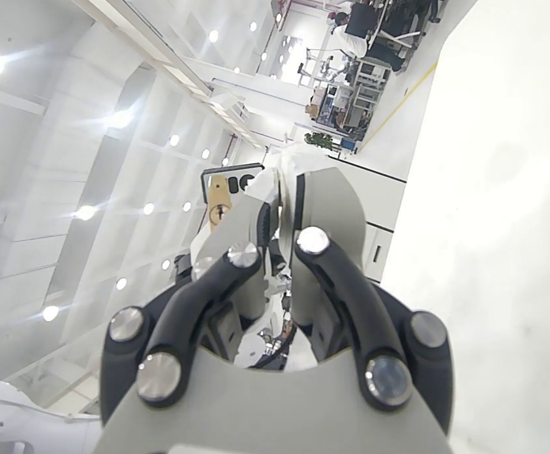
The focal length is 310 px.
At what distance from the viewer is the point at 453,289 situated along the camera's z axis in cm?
33.9

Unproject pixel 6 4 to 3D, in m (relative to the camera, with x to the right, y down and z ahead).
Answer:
(-2.261, -1.822, 2.108)

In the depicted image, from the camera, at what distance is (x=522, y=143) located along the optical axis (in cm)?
26.9

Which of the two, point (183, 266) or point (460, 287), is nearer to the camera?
point (183, 266)

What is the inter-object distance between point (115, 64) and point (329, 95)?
3.835 m

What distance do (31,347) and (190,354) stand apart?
5.175m

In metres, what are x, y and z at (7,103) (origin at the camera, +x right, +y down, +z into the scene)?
(-2.448, -1.090, 2.499)

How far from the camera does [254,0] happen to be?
546.1 centimetres

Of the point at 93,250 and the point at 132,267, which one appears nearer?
the point at 93,250

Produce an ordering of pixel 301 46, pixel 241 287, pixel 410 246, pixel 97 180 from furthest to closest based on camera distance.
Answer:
pixel 301 46 → pixel 97 180 → pixel 410 246 → pixel 241 287

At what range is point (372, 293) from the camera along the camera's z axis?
7.9 centimetres

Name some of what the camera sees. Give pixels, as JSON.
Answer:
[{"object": "keyhole", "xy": [216, 214]}]

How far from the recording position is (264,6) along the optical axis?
5719mm

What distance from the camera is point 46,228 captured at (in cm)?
344.1

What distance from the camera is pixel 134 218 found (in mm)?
4859

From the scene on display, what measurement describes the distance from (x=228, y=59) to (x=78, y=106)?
134.37 inches

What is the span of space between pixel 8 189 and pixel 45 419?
11.384ft

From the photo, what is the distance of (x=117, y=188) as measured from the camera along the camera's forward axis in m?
4.230
